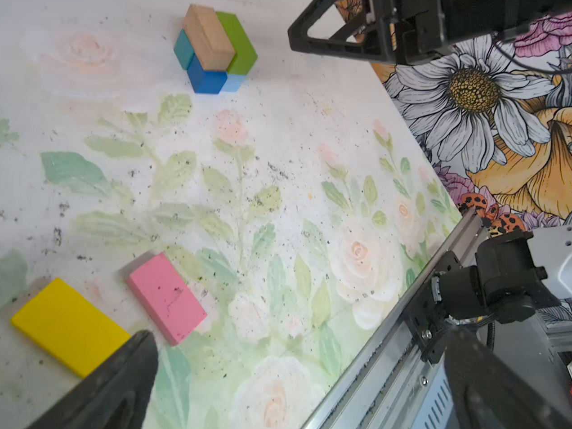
> The wood block tower located at x=212, y=49 relative to the end effector axis, up/down, as seen from the wrist camera in centimetres? Leave out the unit. Positive means up.
5.6
> What is the fingertip distance to the pink brick located at x=166, y=296 in centimetres? Leave out the unit.
17.4
> How much left-right adjustment before the fingers are lined up with the yellow brick located at x=69, y=326 in centimetres? Leave out the unit. Count left as positive.
14.4
> What's the left-right separation from the fingertips to the wood block tower located at x=212, y=49 in centimetres? Leave out the unit. Positive means left.
9.1
> In the direction the fingers point, how far is the wood block tower located at x=212, y=49 ahead of the jaws in centimetres? Leave out the unit.
27.8
